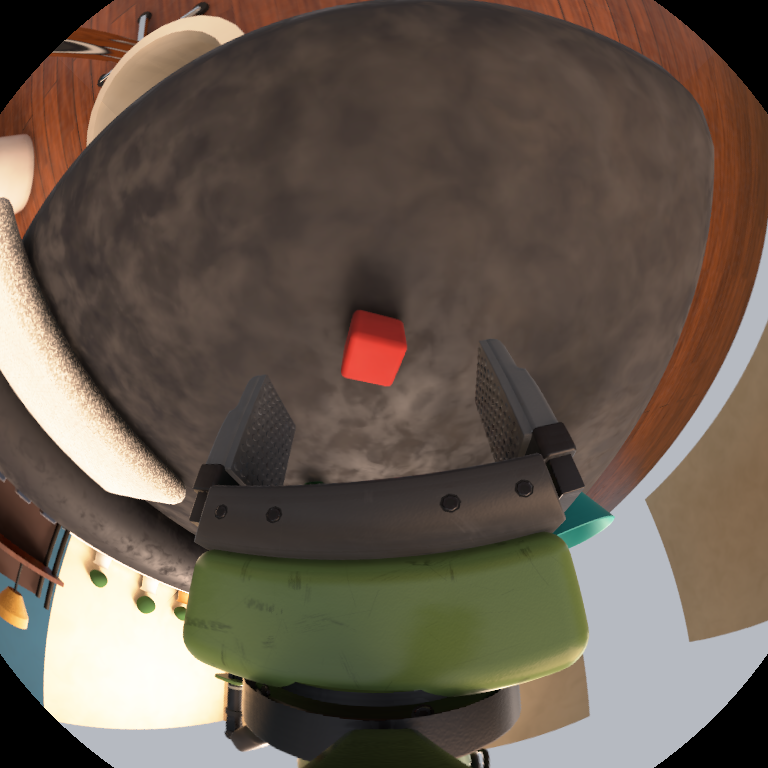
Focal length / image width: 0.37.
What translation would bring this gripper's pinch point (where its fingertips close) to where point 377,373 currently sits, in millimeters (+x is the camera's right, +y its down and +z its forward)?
(0, -9, 40)

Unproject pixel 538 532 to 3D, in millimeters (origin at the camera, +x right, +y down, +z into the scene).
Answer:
(35, 33, 51)

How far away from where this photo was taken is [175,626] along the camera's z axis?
1.803m

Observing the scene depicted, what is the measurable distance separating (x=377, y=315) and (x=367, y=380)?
0.138ft

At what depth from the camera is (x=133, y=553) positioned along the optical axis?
354mm

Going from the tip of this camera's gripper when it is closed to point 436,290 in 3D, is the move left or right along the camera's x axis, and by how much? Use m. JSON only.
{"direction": "right", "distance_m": 0.037}

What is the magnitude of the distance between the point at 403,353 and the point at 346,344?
0.122 feet

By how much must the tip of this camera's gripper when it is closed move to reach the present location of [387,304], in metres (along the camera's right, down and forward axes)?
(0.006, -0.053, 0.046)

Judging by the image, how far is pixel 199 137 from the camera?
0.094 metres

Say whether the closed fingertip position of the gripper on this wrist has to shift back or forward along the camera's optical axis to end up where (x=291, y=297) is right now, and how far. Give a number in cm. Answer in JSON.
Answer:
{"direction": "forward", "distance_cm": 4.0}

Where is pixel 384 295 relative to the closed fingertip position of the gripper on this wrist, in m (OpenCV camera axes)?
(0.004, -0.058, 0.042)

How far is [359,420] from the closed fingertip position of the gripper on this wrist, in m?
0.124

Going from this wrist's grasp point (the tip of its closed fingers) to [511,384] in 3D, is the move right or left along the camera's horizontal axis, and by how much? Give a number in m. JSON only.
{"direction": "right", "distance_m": 0.048}

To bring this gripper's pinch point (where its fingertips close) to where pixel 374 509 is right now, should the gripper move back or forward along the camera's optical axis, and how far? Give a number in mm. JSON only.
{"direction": "back", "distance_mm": 71}

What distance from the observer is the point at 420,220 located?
0.142m

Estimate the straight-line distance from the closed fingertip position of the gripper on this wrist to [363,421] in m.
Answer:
0.124

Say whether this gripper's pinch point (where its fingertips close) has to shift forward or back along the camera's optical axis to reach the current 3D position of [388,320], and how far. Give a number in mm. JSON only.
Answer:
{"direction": "forward", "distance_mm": 45}

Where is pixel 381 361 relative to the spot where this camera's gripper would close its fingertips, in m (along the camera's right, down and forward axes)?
(0.002, -0.015, 0.034)

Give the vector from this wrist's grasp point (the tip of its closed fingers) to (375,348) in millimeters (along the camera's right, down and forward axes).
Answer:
(-1, -22, 28)

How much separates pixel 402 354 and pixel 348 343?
32 mm
